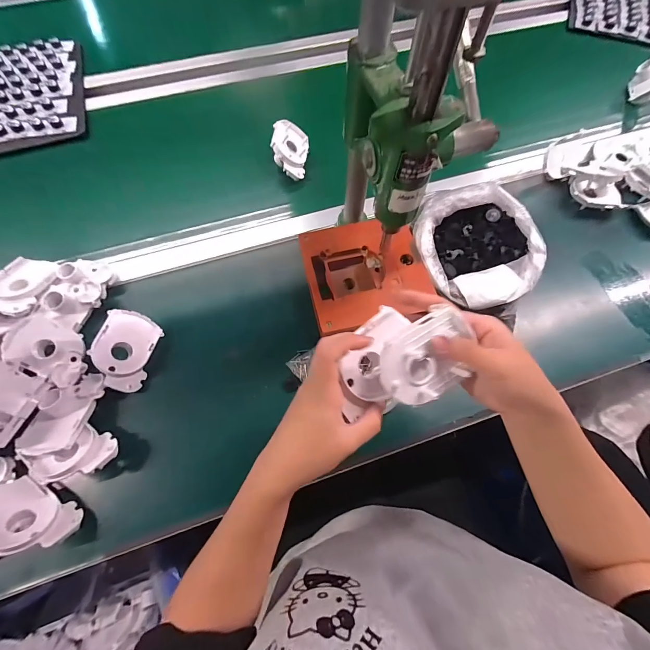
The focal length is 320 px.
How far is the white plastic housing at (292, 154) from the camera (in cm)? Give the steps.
Edges: (294, 123), (286, 176)
Real span ≈ 9.5 cm
Span in pixels = √((294 − 286)² + (176 − 123)²) = 54 px
Depth = focal length × real span ÷ span in pixels = 320 × 9.5 ÷ 54 = 56.3 cm
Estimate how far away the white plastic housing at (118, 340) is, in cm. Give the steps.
Edges: (138, 313), (107, 387)
Real span ≈ 10.7 cm
Span in pixels = √((138 − 107)² + (387 − 313)²) = 80 px
Depth = focal length × real span ÷ span in pixels = 320 × 10.7 ÷ 80 = 42.8 cm
